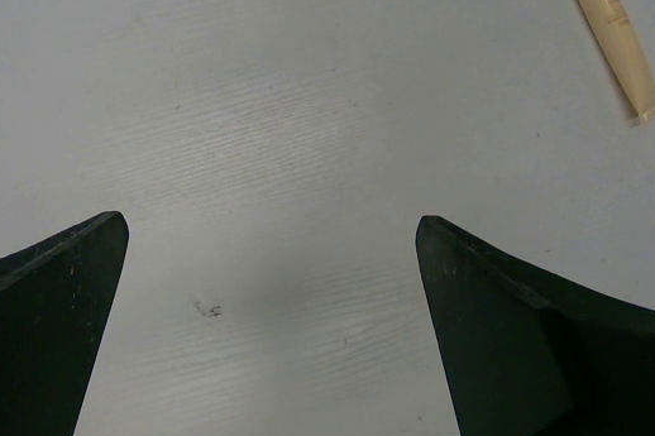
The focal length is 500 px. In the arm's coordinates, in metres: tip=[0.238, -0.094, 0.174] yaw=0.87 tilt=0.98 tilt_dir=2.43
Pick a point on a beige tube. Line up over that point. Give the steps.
Beige tube: pixel (605, 13)
Where the gripper would land: (277, 218)
Gap right in the picture ≈ 0.202 m
Gap up in the picture ≈ 0.126 m
Picture right, in the arm's axes = (cos(yaw), sin(yaw)) = (cos(0.87), sin(0.87)) = (0.645, 0.764)
Picture up, in the arm's axes = (-sin(yaw), cos(yaw)) = (-0.764, 0.645)
Move = gap right × picture right + gap up × picture up = 0.202 × (0.645, 0.764) + 0.126 × (-0.764, 0.645) = (0.034, 0.236) m
New position = tip + move = (0.238, -0.094) + (0.034, 0.236) = (0.272, 0.142) m
Distance to move = √(0.034² + 0.236²) = 0.238 m
Lined up to begin with (within 0.02 m)? 0.238 ≥ 0.02, so no
